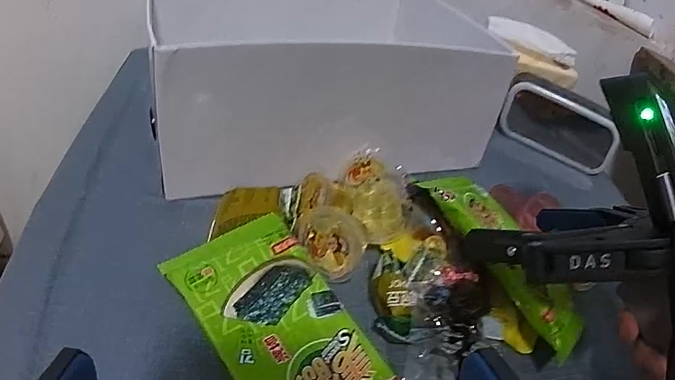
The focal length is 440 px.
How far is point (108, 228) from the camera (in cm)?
29.3
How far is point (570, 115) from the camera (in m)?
0.385
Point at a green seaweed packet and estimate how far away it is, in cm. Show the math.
Pixel: (289, 345)
Endpoints: (231, 377), (341, 303)
Apparent span = sqrt((341 - 231)**2 + (377 - 303)**2) = 133 px
Physical span ~ 6.9 cm
Depth = focal length * physical span / apparent span = 440 * 6.9 / 133 = 22.8 cm
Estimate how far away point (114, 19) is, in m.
0.560
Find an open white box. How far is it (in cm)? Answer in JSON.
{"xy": [328, 100], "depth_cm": 29.3}
